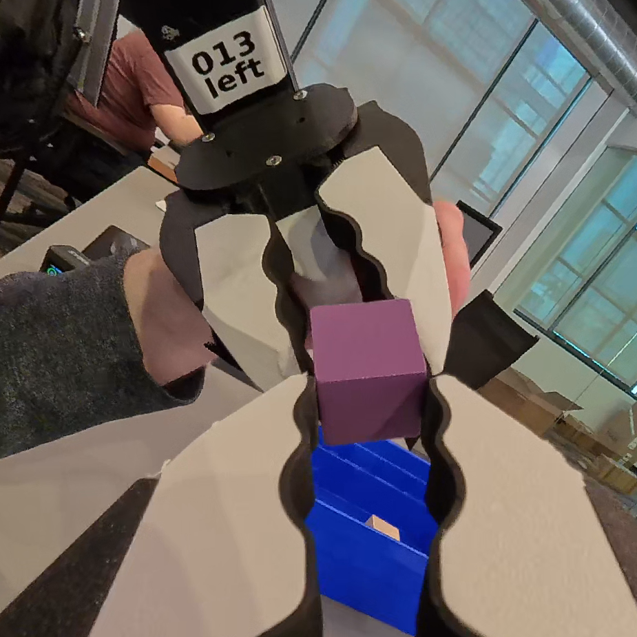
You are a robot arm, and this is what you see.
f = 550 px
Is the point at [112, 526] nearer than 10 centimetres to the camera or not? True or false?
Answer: True
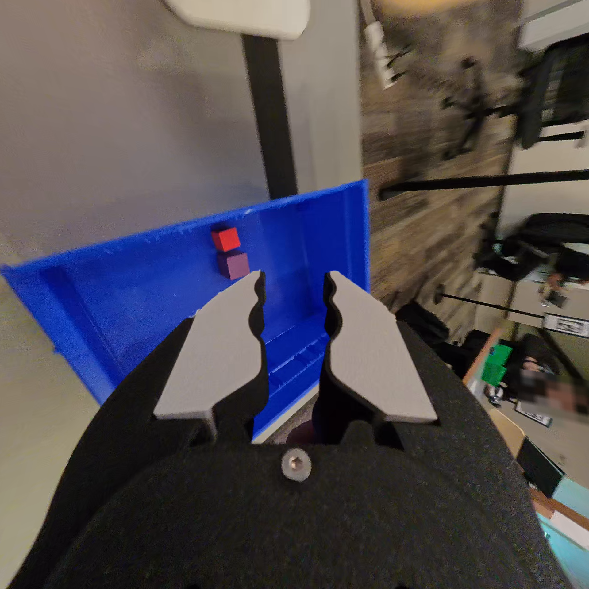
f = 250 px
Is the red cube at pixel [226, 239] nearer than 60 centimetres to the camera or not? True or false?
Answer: True
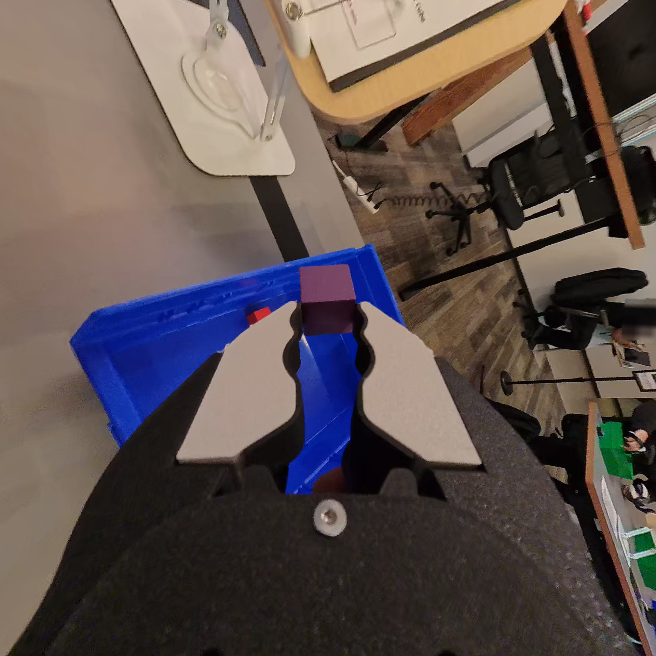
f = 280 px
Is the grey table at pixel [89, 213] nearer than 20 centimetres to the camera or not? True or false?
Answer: False
